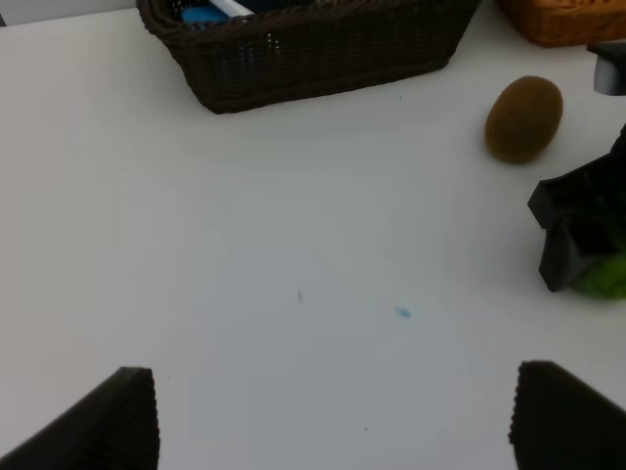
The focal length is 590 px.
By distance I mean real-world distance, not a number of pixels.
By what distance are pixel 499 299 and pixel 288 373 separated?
15.7 centimetres

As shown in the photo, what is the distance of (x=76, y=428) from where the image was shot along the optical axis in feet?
0.31

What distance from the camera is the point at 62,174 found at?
47.6 cm

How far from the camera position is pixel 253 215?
1.496ft

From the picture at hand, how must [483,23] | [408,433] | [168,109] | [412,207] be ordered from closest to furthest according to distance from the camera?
1. [408,433]
2. [412,207]
3. [168,109]
4. [483,23]

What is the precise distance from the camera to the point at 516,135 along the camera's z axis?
0.47 meters

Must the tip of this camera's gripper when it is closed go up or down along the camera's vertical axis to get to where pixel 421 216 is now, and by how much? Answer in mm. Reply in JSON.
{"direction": "up", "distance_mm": 46}

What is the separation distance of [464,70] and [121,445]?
21.07 inches

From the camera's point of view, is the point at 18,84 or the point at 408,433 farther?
the point at 18,84

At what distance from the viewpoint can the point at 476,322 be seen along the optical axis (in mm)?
404

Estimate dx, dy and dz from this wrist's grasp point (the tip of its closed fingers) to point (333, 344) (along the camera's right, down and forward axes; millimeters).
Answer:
(6, 40, 268)

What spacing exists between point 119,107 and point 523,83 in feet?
1.12

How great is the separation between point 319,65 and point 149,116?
155 millimetres

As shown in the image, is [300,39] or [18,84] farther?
[18,84]

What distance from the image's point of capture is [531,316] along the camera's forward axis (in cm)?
40.8

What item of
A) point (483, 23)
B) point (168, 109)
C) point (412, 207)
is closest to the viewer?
point (412, 207)

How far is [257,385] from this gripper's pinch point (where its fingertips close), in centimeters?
26.0

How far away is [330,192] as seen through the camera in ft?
1.55

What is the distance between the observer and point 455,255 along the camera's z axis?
1.438 ft

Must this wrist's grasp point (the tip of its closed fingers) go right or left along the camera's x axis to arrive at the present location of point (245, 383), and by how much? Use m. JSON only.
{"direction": "left", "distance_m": 0.049}

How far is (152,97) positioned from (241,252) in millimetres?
193

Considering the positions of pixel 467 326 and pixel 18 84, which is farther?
pixel 18 84

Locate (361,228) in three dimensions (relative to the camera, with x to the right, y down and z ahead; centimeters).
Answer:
(3.3, -0.7, 45.1)

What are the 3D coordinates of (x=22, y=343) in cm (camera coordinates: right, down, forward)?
(-19.1, 6.8, 38.7)

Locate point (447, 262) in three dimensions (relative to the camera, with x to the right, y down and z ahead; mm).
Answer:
(94, 18, 434)

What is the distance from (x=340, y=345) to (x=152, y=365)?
0.12 m

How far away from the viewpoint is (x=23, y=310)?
0.40 m
